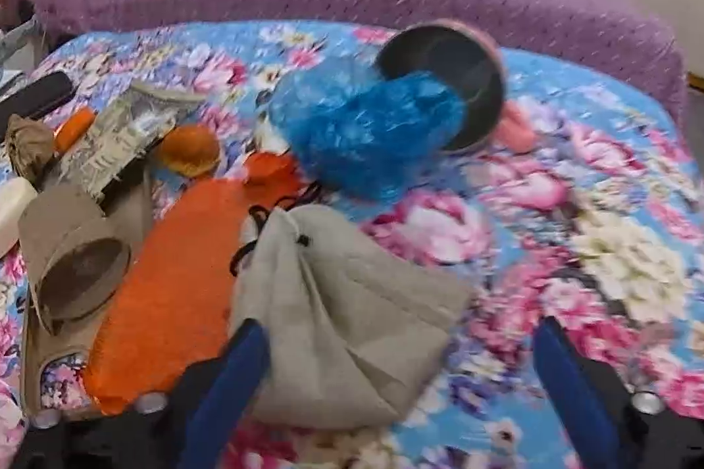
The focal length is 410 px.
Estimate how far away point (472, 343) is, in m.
0.15
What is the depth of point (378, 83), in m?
0.19
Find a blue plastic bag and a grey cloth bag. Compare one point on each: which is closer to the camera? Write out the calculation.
Blue plastic bag: at (370, 134), depth ≈ 17.4 cm
Grey cloth bag: at (344, 325), depth ≈ 13.2 cm
Comparison: 13.2 < 17.4
Answer: grey cloth bag
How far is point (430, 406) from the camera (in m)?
0.13
